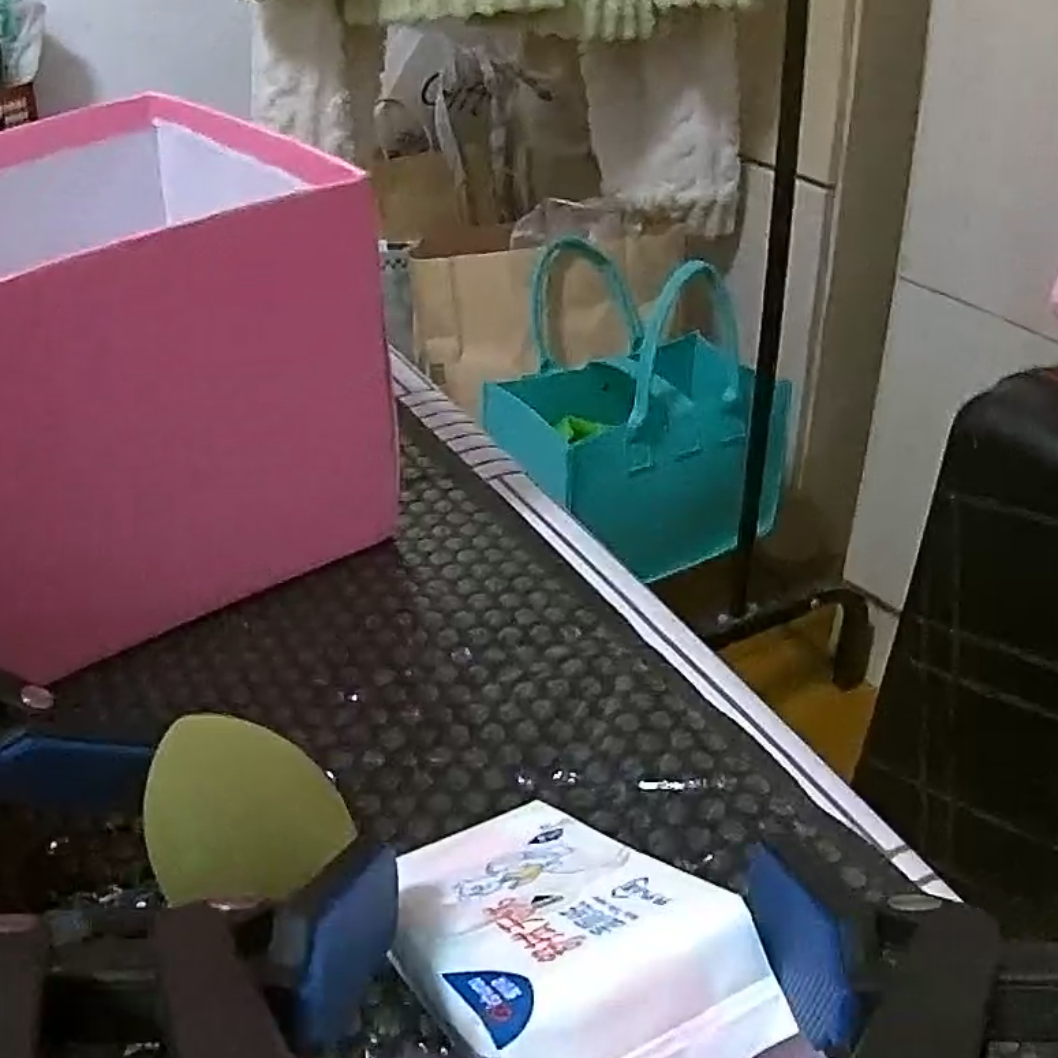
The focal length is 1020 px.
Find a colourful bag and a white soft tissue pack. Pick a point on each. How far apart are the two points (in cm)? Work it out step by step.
Colourful bag: at (634, 438), depth ~ 97.8 cm
White soft tissue pack: at (595, 982), depth ~ 12.9 cm
Offset in the image plane ~ 24.0 cm
Depth offset = 97.8 - 12.9 = 84.9 cm
Straight-line distance = sqrt(offset in the image plane**2 + depth offset**2) = sqrt(24.0**2 + 84.9**2) = 88.2 cm
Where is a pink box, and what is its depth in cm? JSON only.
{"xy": [88, 402], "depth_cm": 21.7}
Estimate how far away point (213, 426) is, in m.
0.243
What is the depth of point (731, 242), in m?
1.247
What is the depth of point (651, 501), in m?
1.036
